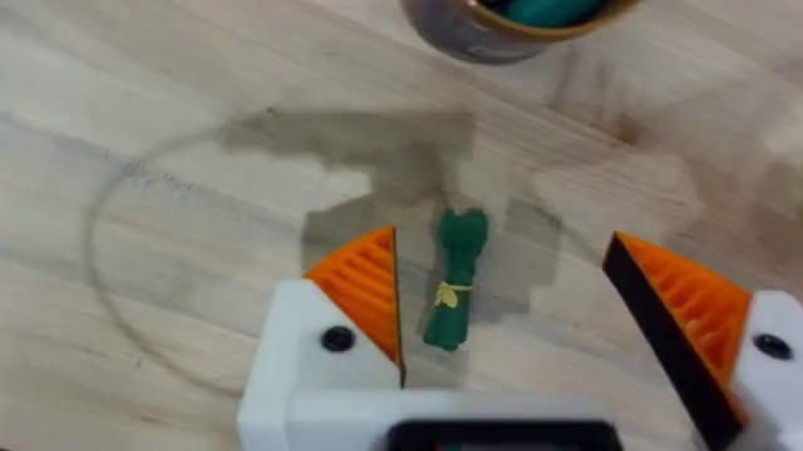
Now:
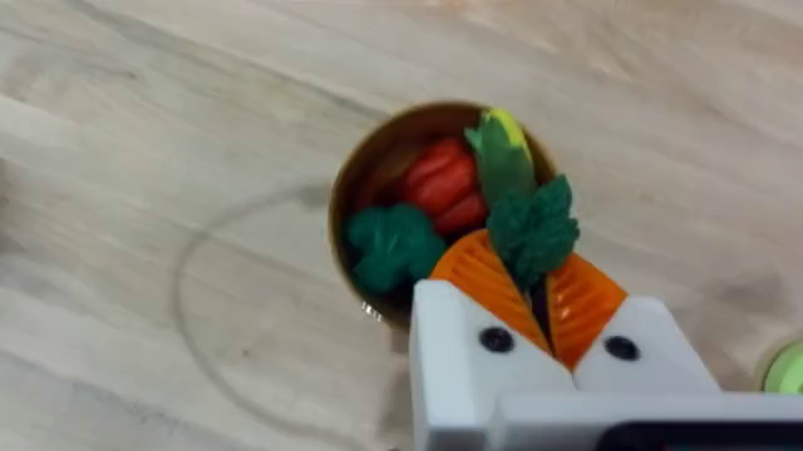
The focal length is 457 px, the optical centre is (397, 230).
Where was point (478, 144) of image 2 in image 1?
out of view
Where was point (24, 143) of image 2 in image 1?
out of view
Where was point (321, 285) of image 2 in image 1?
[362, 33]
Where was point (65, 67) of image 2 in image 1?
out of view
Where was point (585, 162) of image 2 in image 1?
out of view
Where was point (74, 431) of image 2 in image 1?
[61, 197]
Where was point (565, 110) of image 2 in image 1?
out of view
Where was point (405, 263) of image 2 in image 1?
out of view
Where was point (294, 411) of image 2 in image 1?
[328, 181]
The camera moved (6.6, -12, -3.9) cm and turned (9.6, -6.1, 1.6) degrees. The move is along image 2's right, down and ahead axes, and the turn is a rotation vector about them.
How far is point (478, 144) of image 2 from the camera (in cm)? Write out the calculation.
In image 1: out of view, so can't triangulate
Depth ~ 26.0 cm
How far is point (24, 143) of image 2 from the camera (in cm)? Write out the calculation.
In image 1: out of view, so can't triangulate
Depth ~ 35.9 cm
